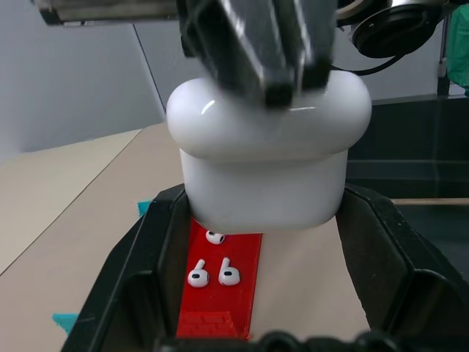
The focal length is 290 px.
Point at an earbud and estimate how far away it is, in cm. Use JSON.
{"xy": [229, 276], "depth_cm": 23.1}
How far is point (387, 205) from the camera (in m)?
0.074
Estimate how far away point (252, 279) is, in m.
0.235
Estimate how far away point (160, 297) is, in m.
0.062
